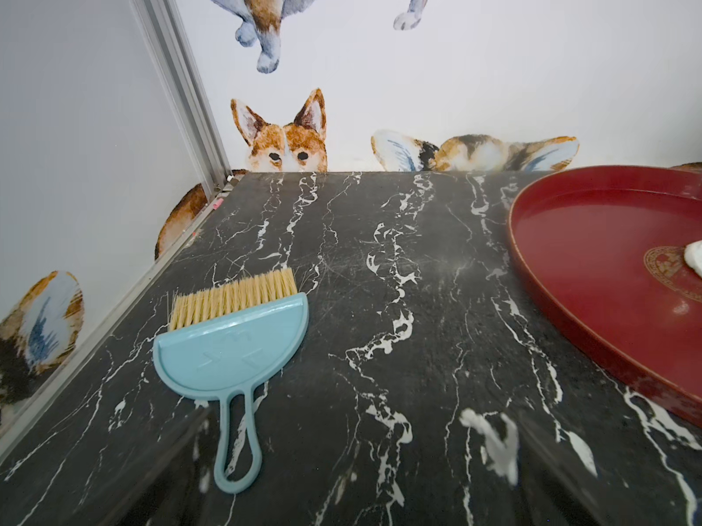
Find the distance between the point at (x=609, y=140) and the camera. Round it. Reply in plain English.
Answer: Somewhere near 15 in.
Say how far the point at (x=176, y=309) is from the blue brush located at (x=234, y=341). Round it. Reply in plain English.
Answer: Somewhere around 3 in.
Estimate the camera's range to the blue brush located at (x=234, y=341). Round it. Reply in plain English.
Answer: Roughly 9 in.
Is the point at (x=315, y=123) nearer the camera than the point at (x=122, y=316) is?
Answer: no
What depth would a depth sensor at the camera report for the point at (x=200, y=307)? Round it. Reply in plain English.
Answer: The camera is 10 in from the point at (x=200, y=307).
